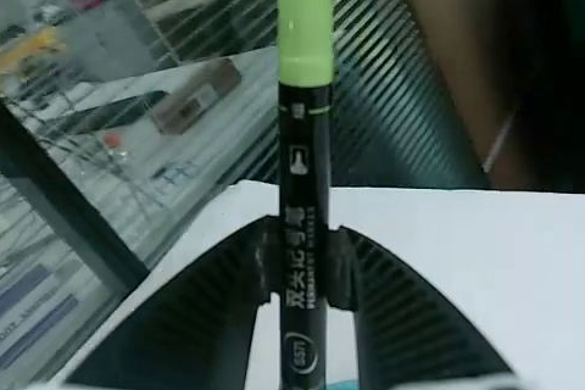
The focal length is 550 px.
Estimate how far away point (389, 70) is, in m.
1.155
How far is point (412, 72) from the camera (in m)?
1.214
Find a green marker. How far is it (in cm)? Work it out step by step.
Position in the image: (299, 209)
Endpoints: (280, 187), (329, 187)
Size in the image = 329 - 280 = 49 px
Actual size: about 1.2 cm
Distance from the camera = focal length * actual size / size in the image = 550 * 1.2 / 49 = 13.5 cm
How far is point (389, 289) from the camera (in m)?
0.109
